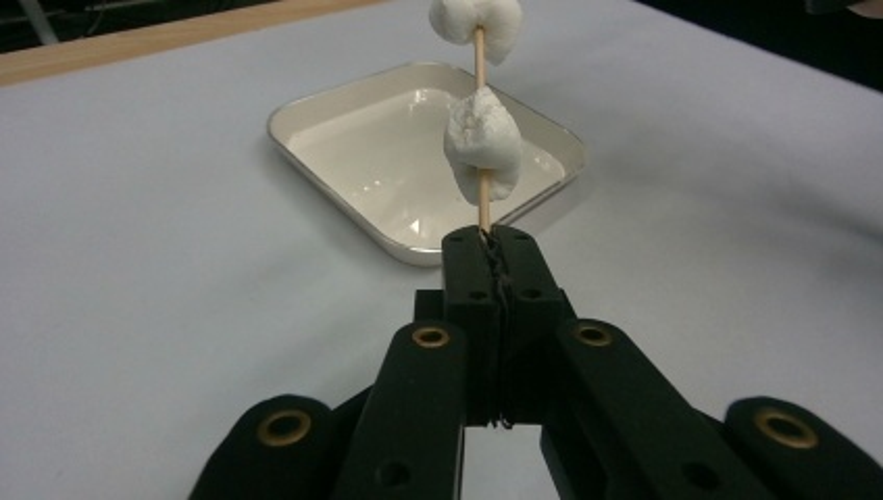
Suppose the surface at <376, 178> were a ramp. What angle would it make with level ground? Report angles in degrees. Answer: about 0 deg
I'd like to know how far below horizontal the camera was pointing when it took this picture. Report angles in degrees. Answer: about 48 deg
